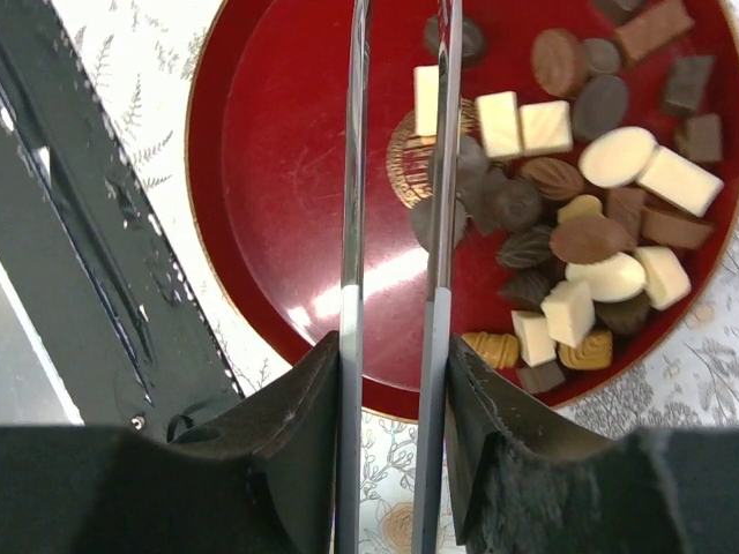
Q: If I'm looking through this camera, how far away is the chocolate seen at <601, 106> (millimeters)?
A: 255 millimeters
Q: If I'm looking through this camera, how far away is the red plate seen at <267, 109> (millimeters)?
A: 301 millimeters
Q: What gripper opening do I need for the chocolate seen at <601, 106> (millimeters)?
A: 25 millimeters
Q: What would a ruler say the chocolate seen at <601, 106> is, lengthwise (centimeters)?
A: 3.7 centimeters
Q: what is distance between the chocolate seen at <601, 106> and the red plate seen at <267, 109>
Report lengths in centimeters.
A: 18.9 centimeters
